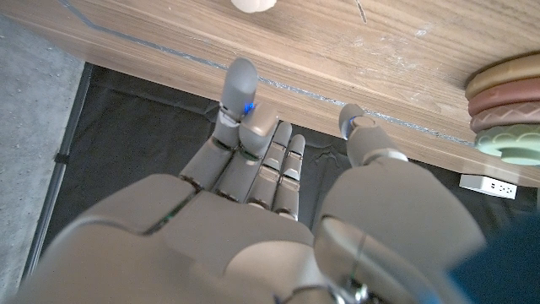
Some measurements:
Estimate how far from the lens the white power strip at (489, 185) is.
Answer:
25.5 inches
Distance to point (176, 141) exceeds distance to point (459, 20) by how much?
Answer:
16.1 inches
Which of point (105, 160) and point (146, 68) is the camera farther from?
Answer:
point (105, 160)
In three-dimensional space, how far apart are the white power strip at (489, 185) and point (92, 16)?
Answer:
43.7 inches
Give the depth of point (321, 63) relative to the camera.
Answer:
9.8 inches
